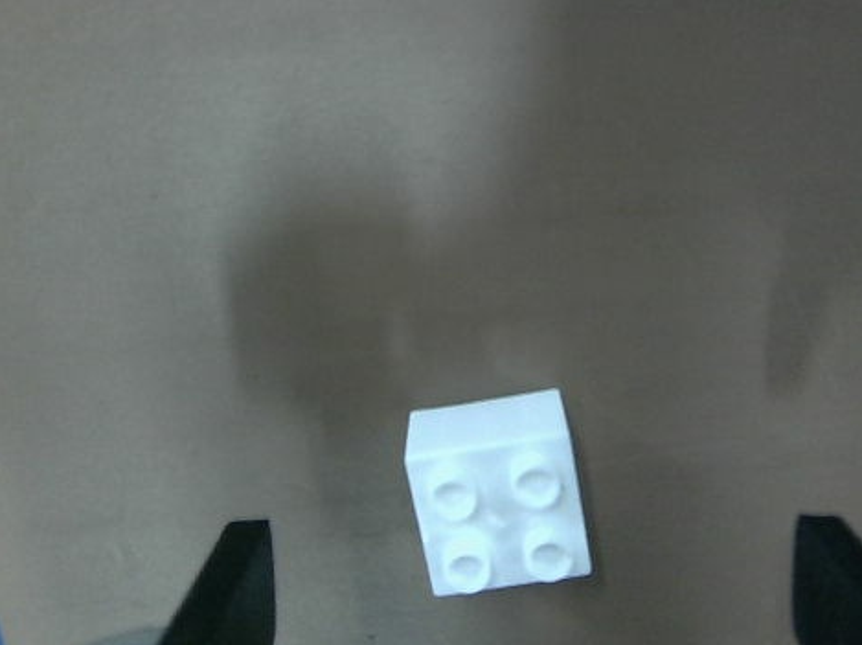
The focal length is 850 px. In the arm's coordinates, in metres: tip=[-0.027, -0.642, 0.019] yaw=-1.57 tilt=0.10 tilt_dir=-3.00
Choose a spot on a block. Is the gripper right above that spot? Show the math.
Block: pixel (489, 465)
Going straight down, the gripper lands at: (536, 516)
Error right in the picture ≈ -0.009 m
Error up in the picture ≈ 0.009 m
Picture right, in the arm's axes = (cos(yaw), sin(yaw)) = (cos(-1.57), sin(-1.57)) = (0.001, -1.000)
Picture up, in the arm's axes = (-sin(yaw), cos(yaw)) = (1.000, 0.001)
Move = error right × picture right + error up × picture up = -0.009 × (0.001, -1.000) + 0.009 × (1.000, 0.001) = (0.009, 0.009) m
Target = tip + move = (-0.027, -0.642) + (0.009, 0.009) = (-0.018, -0.633) m
Distance to move = √(0.009² + 0.009²) = 0.013 m
Lined up (within 0.02 m)? 0.013 < 0.02, so yes
